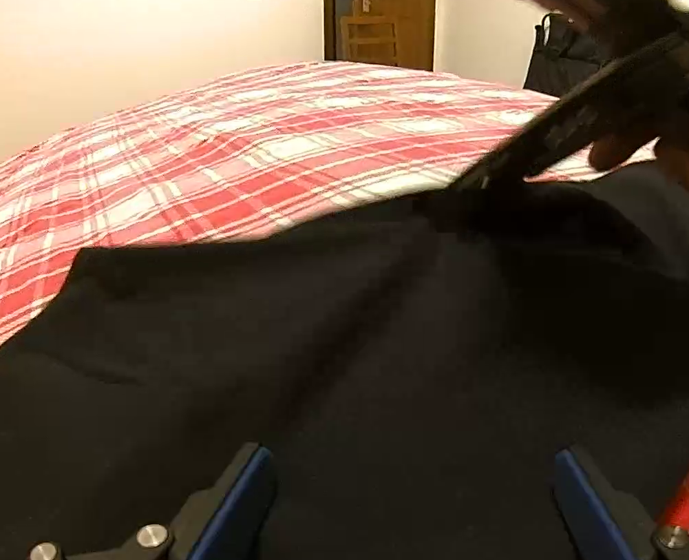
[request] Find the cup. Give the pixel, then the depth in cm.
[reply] I'd need a view that shows the cup, and this one doesn't.
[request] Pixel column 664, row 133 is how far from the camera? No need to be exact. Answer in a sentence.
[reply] The depth is 13 cm.
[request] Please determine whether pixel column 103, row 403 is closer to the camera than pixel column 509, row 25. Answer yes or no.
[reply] Yes.
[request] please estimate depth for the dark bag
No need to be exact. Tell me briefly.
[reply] 179 cm.
